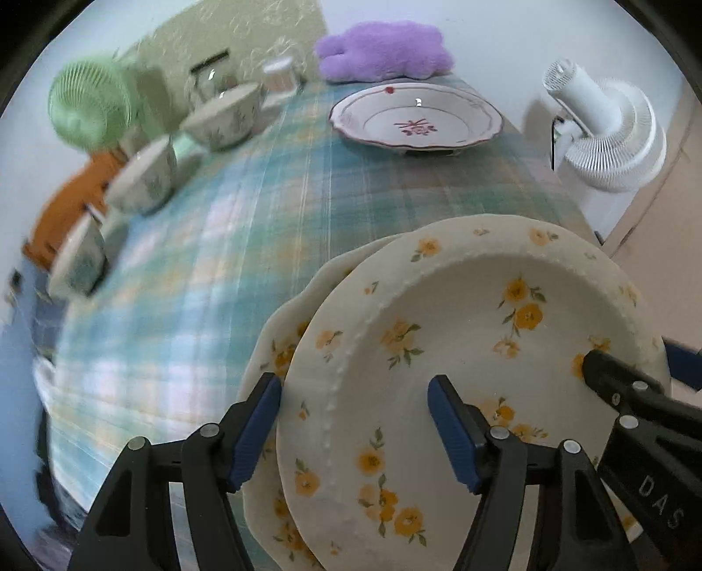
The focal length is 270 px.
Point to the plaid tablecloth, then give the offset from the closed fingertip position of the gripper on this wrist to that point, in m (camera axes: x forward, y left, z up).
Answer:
(263, 220), offset (0.084, 0.078, 0.108)

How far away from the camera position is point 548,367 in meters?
0.116

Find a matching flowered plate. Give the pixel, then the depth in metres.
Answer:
(273, 343), 0.125 metres

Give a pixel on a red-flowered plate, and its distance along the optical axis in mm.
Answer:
(416, 119), 245 mm

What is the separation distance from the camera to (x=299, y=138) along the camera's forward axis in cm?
27.1

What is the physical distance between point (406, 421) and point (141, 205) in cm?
36.6

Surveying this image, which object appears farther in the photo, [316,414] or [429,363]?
[429,363]

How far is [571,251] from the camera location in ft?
0.352

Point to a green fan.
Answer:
(87,105)

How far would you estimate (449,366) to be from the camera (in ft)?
0.412

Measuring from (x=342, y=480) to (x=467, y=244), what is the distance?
0.393 ft

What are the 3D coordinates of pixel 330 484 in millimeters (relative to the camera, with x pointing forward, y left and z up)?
(89, 9, -70)

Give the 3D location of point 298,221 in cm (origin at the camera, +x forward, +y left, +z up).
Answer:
(20.6, 4.4, 6.7)

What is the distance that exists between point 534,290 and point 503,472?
100 mm

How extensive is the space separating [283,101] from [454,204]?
1.230 feet

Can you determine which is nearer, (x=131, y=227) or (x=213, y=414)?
(x=213, y=414)

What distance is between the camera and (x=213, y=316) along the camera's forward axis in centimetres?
18.1

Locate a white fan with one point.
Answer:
(610, 141)

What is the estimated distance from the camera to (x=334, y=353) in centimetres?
10.8

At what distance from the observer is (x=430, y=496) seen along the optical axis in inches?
4.02

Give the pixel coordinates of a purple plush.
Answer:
[386, 50]

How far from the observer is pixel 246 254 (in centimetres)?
20.1

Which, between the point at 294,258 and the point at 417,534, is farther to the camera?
the point at 294,258
